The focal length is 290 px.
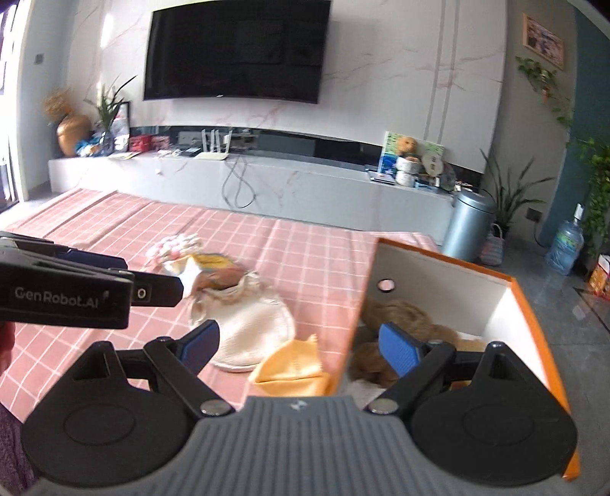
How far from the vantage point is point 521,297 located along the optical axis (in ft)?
0.944

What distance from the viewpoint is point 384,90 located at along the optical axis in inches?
57.50

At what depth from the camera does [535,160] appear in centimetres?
145.1

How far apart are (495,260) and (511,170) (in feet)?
2.296

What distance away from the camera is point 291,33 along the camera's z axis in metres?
1.270

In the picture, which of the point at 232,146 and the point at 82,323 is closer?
the point at 82,323

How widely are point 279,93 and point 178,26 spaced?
0.889 m

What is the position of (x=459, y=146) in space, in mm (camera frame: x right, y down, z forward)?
(1015, -718, 1542)

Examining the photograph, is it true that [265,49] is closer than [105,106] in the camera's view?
Yes

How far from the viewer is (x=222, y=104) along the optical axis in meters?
1.609

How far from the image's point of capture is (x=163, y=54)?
53.95 inches

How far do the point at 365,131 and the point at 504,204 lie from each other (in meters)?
1.027

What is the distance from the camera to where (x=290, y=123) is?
1.639 m

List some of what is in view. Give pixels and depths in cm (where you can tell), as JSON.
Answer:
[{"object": "orange box", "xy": [499, 313], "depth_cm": 33.7}, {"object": "water bottle", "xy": [564, 244]}, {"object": "metal bin", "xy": [469, 225], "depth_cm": 134.2}, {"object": "cream round cloth", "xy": [248, 336], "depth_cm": 33.0}, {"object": "folded yellow cloth", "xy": [289, 366], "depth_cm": 28.8}, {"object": "wall TV", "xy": [236, 50], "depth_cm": 134.8}]

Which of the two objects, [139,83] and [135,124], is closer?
[139,83]

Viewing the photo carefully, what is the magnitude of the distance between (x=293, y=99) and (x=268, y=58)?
12.00 inches

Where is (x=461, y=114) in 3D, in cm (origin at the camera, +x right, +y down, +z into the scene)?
(101.2, -91.1, 143.8)

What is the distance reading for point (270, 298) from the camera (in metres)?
0.383
